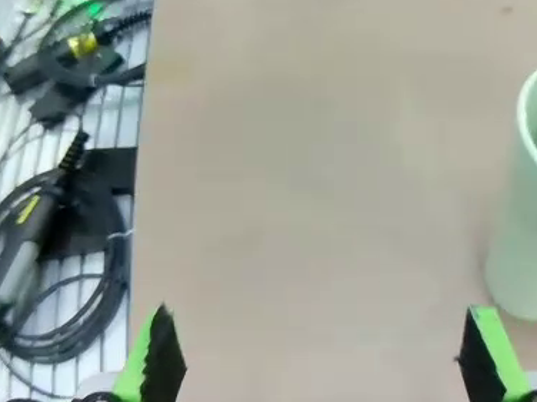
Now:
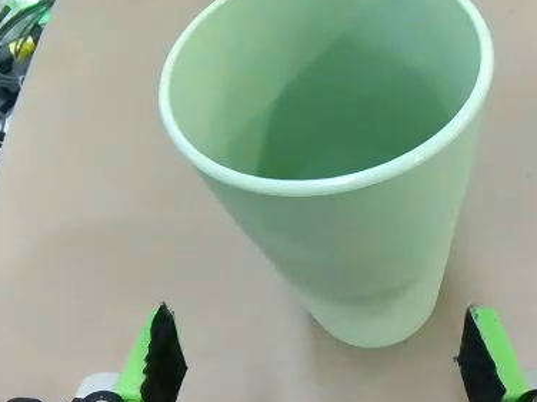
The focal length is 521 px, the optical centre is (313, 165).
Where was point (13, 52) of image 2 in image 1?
[73, 47]
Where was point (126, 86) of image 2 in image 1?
[270, 100]
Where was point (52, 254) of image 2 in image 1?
[231, 260]
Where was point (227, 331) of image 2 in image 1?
[424, 318]
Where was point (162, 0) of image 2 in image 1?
[281, 17]
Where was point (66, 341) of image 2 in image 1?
[266, 340]
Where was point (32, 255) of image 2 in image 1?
[206, 262]
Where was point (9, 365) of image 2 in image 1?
[201, 368]
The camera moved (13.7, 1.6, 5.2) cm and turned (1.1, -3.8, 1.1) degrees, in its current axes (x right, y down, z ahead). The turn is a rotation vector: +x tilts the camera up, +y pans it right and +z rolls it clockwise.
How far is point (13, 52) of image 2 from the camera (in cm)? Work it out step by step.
In image 1: (73, 47)
Lens distortion: too large to triangulate
Depth ≈ 67.4 cm
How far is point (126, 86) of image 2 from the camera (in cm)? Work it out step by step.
In image 1: (270, 100)
Lens distortion: too large to triangulate
Depth ≈ 38.5 cm
